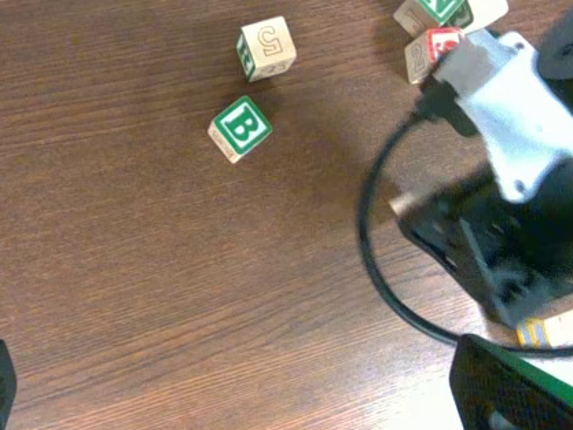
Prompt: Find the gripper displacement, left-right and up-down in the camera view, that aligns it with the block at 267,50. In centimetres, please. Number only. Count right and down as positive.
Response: [2, -3]

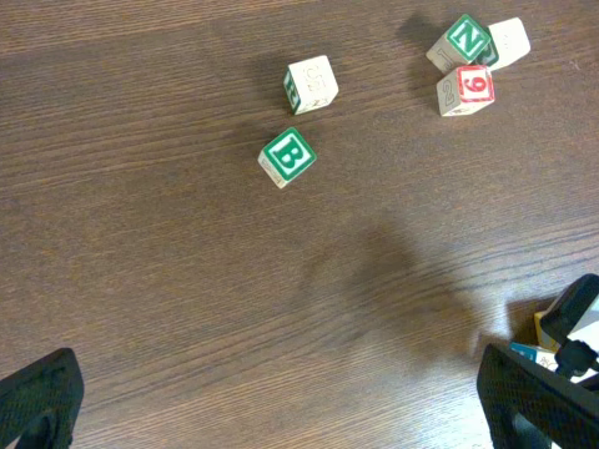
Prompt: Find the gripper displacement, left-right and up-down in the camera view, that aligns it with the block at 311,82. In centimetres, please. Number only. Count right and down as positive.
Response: [2, -4]

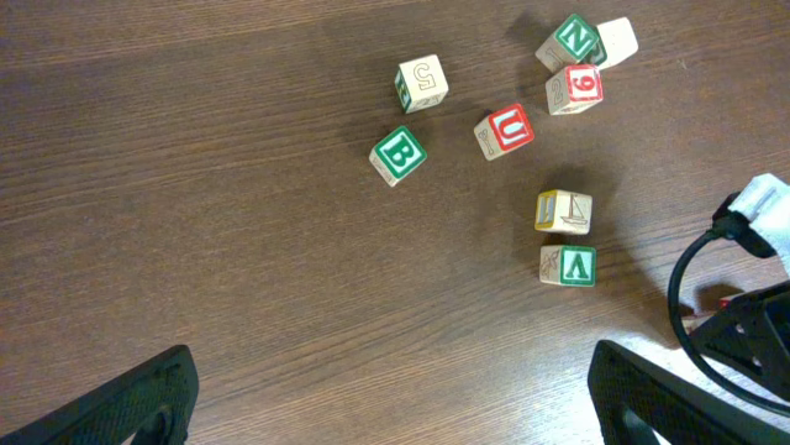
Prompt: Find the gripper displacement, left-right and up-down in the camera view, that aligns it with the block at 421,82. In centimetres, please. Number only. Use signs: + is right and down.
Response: [2, -4]

